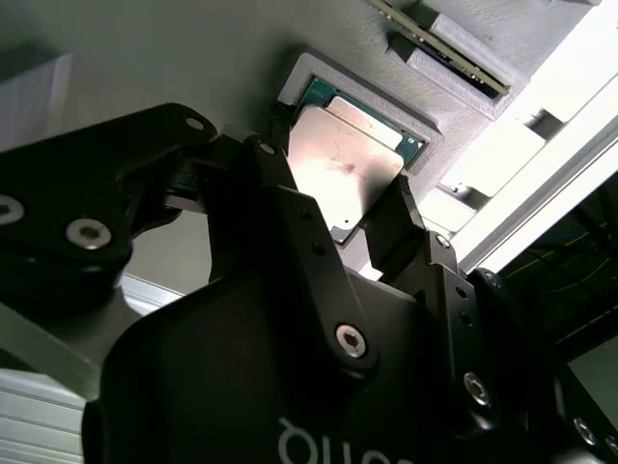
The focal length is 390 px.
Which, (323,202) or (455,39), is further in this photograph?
(323,202)

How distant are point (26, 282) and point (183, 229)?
11.5 centimetres

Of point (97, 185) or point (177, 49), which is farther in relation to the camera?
point (177, 49)

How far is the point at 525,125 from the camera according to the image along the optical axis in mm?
150

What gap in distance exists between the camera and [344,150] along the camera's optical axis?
13.8cm

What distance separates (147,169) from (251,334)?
0.156ft

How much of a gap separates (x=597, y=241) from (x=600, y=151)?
85.0 centimetres

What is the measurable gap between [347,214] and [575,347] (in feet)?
3.845

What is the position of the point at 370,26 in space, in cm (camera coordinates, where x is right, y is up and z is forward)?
(2.0, 6.6, 12.3)

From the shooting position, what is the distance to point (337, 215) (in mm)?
156

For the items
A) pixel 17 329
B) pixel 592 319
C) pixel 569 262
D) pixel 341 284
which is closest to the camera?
pixel 17 329

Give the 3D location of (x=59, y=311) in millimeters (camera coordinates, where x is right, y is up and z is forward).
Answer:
(-41, -13, 62)

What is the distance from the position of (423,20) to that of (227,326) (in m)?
0.102

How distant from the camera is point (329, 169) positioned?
144 millimetres

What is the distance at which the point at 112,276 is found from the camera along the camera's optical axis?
0.211 feet

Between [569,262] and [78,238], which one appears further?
[569,262]

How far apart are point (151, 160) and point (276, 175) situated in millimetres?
32

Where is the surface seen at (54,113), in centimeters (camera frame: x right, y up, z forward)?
(-9.1, 4.2, 13.7)

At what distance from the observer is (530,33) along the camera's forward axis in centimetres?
12.5

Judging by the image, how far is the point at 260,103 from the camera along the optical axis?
0.453ft

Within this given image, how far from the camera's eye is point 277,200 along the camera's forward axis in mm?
92

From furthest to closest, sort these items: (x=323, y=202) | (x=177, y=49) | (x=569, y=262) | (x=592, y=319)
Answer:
(x=592, y=319), (x=569, y=262), (x=323, y=202), (x=177, y=49)

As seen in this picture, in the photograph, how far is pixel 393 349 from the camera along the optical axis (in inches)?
3.25
